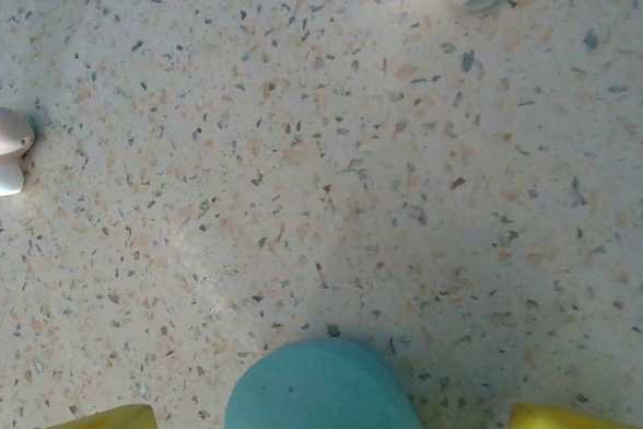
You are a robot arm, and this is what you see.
Suppose a fan blew on the pink earbud at pixel (1, 148) from the side that faces the centre of the picture. Which way would it get pushed, right or left?
A: left
B: right
-> A: left
Of the left or right border of the picture, which does the pink earbud at pixel (1, 148) sit away from?
A: right
B: left
-> A: right
